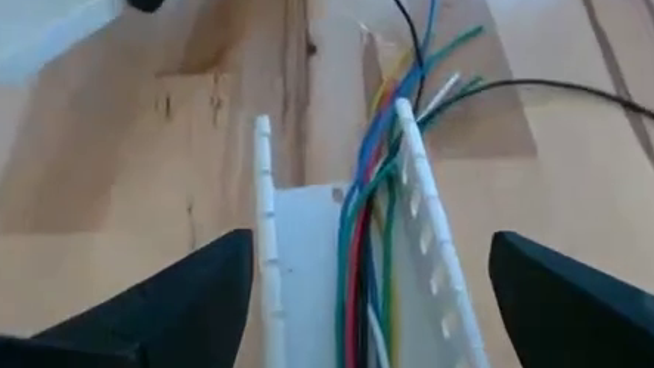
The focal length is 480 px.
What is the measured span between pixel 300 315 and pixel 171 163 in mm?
85

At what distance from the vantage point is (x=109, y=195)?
19.3cm

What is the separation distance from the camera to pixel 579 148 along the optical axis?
0.195 m

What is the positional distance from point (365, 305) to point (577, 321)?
91 millimetres

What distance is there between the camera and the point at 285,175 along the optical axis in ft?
0.637

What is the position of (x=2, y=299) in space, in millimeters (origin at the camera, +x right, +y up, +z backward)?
(-116, -41, -172)

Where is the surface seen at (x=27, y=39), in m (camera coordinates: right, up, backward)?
(-0.089, 0.043, -0.140)

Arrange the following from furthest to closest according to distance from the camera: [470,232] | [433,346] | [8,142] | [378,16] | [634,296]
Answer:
1. [378,16]
2. [8,142]
3. [470,232]
4. [433,346]
5. [634,296]

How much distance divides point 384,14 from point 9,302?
0.678 ft

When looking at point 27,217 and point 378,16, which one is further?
point 378,16

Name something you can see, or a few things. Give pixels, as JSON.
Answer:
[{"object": "cables", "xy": [369, 219]}]

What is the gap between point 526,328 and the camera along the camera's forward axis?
90 millimetres

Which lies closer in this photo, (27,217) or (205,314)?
(205,314)

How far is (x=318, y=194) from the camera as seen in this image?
0.187 metres

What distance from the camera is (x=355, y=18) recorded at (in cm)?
24.4

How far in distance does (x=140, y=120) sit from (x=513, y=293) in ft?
0.576

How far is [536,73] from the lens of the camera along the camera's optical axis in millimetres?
218

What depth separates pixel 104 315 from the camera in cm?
6.5
